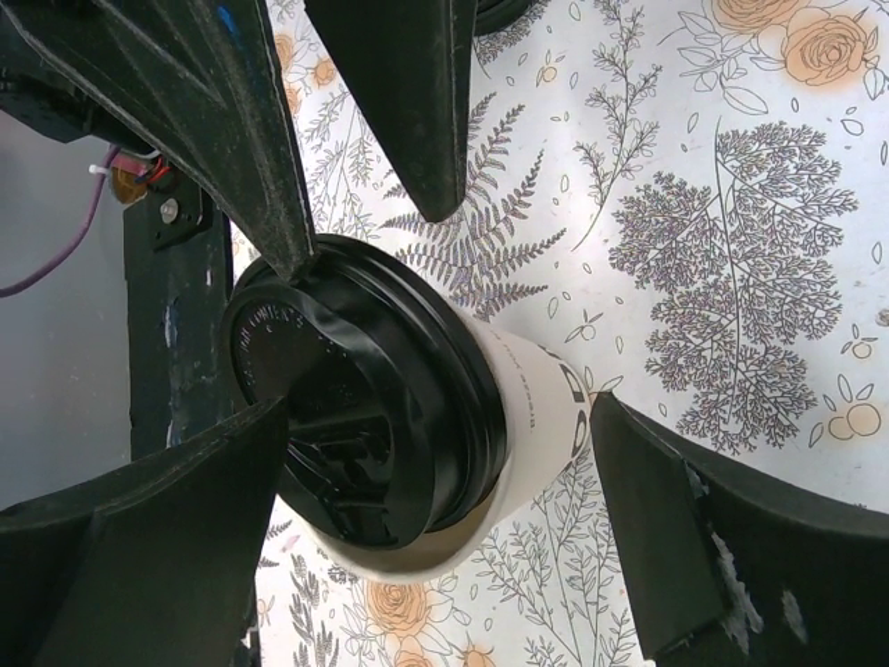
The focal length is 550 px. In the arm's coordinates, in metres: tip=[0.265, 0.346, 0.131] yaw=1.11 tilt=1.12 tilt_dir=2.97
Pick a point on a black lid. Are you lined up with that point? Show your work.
Black lid: at (384, 378)
Going straight down, the gripper lands at: (439, 409)
Error right in the image ≈ 0.007 m (measured parallel to the ground, though from here the point appears left of the landing spot)
Error up in the image ≈ 0.006 m
Image right, in the arm's axes = (cos(yaw), sin(yaw)) = (cos(1.11), sin(1.11)) = (0.445, 0.896)
Image up, in the arm's axes = (-sin(yaw), cos(yaw)) = (-0.896, 0.445)
Move = error right · image right + error up · image up = 0.007 · (0.445, 0.896) + 0.006 · (-0.896, 0.445) = (-0.002, 0.009) m
Goal = tip + move = (0.265, 0.346) + (-0.002, 0.009) = (0.263, 0.355) m
Distance to move = √((-0.002)² + 0.009²) = 0.009 m
Lined up (within 0.02 m)? 0.009 < 0.02, so yes
